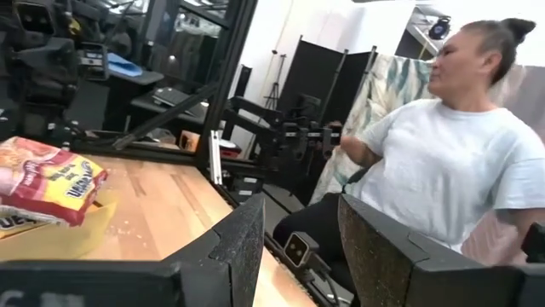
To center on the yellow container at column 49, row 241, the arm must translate left.
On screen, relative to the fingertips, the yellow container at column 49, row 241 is lower.
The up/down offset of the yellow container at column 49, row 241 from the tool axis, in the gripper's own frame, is 0.124 m down.
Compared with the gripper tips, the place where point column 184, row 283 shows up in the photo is lower.
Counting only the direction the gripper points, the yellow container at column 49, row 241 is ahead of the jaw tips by 0.138 m.
